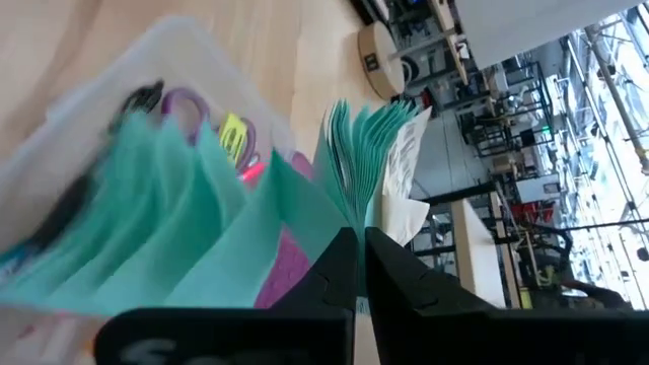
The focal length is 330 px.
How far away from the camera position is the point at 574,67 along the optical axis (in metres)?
3.449

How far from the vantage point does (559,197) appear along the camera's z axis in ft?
11.036

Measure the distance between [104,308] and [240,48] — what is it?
242 mm

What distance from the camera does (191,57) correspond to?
25.2 cm

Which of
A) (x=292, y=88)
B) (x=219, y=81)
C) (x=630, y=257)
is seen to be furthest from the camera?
(x=630, y=257)

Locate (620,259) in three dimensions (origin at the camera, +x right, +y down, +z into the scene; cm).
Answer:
(251.1, 64.1, 277.8)

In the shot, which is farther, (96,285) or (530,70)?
(530,70)

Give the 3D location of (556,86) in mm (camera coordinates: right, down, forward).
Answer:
(2509, -1062, 3546)

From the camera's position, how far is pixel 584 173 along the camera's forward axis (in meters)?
3.289

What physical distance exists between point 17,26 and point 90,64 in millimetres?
32

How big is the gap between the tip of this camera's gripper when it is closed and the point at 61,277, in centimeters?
13.9

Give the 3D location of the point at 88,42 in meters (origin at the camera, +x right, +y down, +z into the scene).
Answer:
(-0.139, -0.083, 0.190)

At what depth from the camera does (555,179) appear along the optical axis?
343.6 cm

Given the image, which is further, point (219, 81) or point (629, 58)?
point (629, 58)

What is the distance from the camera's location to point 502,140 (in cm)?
376.8

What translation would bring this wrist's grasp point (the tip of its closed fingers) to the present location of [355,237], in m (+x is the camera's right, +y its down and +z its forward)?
(-0.002, -0.003, -0.012)

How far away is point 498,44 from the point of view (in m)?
0.500

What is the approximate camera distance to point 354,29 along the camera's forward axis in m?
0.579

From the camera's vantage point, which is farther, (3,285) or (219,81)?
(219,81)

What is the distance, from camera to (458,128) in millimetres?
3891

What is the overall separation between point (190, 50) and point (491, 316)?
276 millimetres

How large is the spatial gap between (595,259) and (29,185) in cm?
378.6

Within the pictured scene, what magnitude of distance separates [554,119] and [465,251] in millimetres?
4088

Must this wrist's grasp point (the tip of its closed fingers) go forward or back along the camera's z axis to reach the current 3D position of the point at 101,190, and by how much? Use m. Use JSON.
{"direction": "forward", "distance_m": 0.066}

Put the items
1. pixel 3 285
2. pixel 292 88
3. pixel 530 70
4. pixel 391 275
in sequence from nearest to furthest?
pixel 391 275 < pixel 3 285 < pixel 292 88 < pixel 530 70

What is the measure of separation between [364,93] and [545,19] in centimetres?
27.6

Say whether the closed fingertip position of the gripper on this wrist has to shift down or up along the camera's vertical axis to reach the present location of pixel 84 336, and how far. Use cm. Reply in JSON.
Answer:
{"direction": "down", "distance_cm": 5.6}
